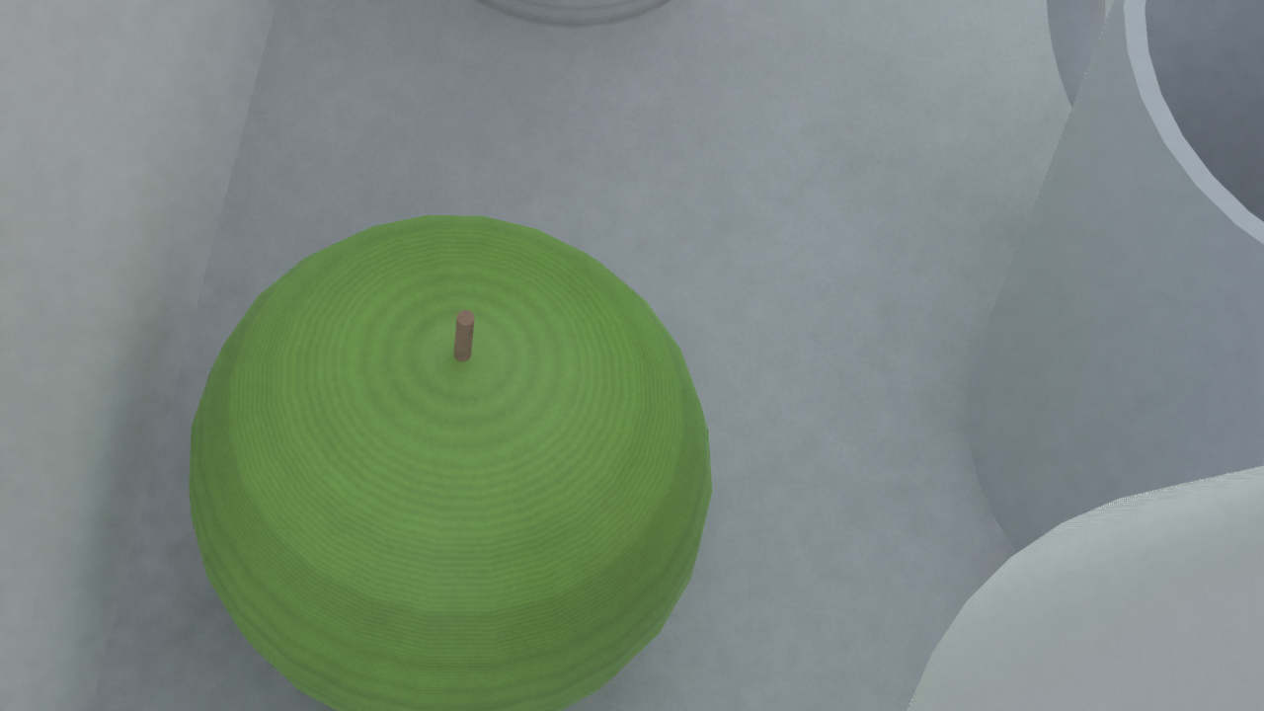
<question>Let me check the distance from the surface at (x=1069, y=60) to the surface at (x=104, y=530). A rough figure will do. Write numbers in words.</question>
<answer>eighteen centimetres</answer>
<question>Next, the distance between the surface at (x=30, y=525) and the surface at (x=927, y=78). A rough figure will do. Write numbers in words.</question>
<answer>twenty-two centimetres</answer>
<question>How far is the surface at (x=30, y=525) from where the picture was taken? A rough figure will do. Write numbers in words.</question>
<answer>thirty-nine centimetres</answer>
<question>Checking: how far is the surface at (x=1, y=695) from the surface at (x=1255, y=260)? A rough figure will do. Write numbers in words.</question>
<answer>eighteen centimetres</answer>
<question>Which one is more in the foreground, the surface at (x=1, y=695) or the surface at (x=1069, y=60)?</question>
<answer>the surface at (x=1, y=695)</answer>
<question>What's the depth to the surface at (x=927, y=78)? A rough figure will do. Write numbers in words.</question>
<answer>fifty-four centimetres</answer>
